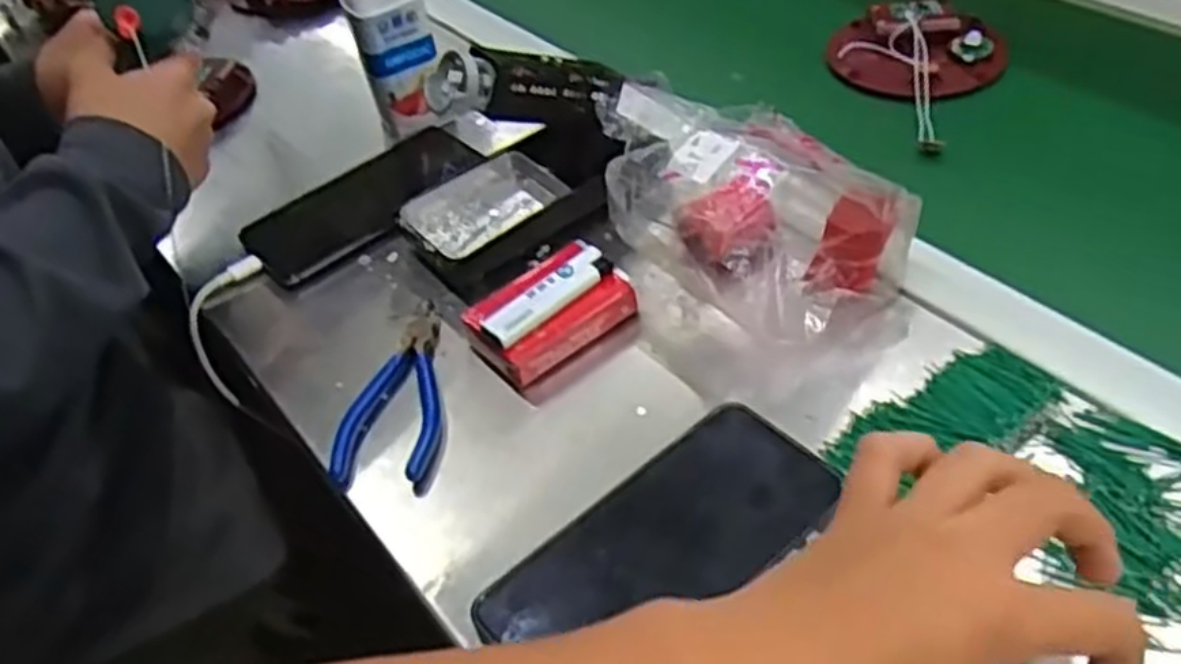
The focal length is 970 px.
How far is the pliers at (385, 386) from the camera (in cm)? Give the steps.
Edge pixels: (433, 303), (405, 475)
True size across the line of sight ≈ 9.4 cm
Size in pixels = √((433 − 405)² + (475 − 303)²) = 174 px
Depth = focal length × true size ÷ size in pixels = 970 × 9.4 ÷ 174 = 52.4 cm
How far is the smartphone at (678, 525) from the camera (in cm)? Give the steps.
Edge pixels: (489, 643), (773, 425)
True size across the line of sight ≈ 15.7 cm
Size in pixels = √((773 − 489)² + (643 − 425)²) = 358 px
Depth = focal length × true size ÷ size in pixels = 970 × 15.7 ÷ 358 = 42.5 cm
